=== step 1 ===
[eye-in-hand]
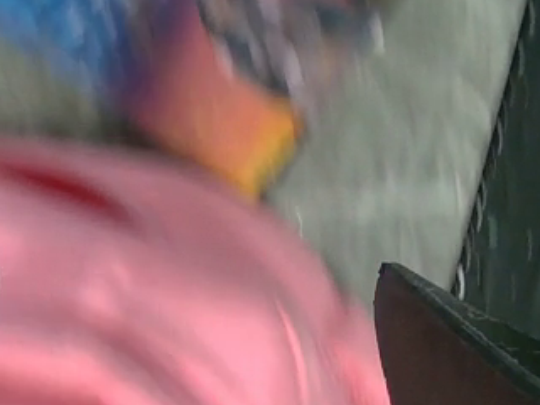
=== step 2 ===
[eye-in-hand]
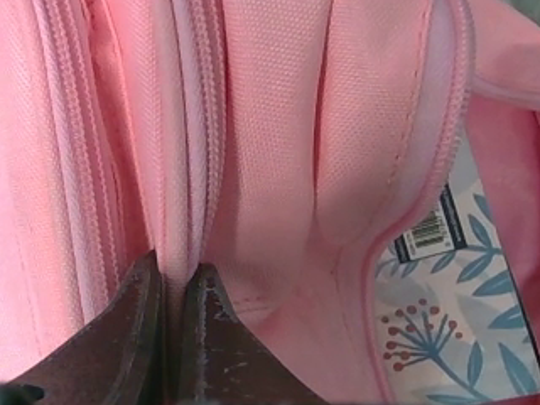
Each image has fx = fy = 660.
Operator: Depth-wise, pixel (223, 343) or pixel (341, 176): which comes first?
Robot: That's pixel (223, 343).
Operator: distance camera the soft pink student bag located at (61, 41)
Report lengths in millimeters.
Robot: Roughly 130 mm from the viewpoint.
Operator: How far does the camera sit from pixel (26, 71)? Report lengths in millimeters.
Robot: I'd estimate 132 mm.
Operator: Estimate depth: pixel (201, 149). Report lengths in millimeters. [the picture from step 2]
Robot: Somewhere near 130 mm.
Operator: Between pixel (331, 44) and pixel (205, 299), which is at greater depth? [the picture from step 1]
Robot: I'd go with pixel (331, 44).
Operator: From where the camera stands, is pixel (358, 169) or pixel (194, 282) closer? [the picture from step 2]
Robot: Pixel (194, 282) is nearer.
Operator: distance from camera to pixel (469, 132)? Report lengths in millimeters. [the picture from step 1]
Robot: Around 355 mm.
